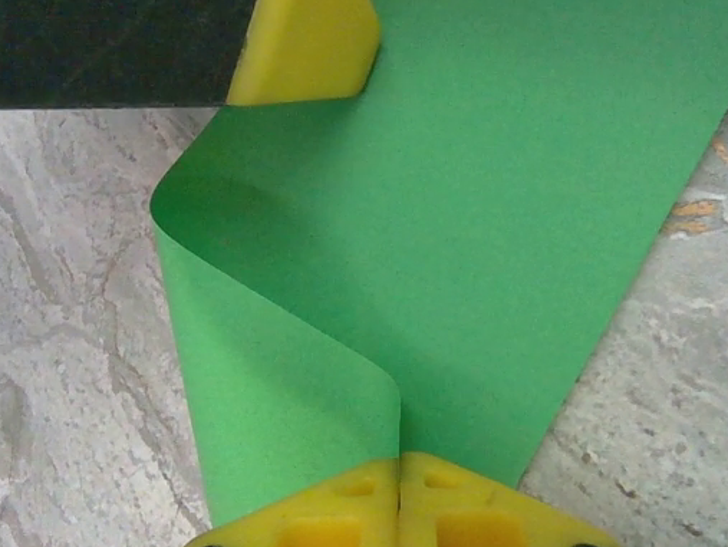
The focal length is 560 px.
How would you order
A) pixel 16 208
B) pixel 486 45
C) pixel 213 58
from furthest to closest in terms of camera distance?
pixel 16 208 > pixel 486 45 > pixel 213 58

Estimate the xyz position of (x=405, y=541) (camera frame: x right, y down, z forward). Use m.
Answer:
(0.005, 0.031, 0.064)

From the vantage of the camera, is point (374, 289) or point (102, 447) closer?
point (374, 289)

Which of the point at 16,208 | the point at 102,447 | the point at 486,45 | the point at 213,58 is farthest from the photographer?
the point at 16,208

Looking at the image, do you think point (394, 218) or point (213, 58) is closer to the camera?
point (213, 58)

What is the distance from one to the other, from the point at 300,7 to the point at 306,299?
0.190 feet

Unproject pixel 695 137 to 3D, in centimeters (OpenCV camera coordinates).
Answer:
(5.4, -2.2, 8.9)

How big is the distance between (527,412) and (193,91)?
77mm

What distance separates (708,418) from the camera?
86mm

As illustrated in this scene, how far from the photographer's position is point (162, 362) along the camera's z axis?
0.14 m

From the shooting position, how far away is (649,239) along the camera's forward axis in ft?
0.30

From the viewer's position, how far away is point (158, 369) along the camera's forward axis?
0.465ft

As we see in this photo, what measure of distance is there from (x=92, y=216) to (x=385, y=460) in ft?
0.37

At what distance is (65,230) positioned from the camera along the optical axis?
0.531ft

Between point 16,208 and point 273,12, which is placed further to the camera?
point 16,208

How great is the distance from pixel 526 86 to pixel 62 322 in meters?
0.14

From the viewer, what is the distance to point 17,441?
16.5 centimetres

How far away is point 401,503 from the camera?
7.4 centimetres

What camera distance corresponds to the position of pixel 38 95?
77 millimetres

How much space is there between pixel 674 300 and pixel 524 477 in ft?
0.13

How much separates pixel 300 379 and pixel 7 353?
0.10 meters

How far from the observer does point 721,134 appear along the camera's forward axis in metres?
0.09

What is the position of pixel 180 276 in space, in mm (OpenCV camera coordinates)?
(-44, 1, 137)
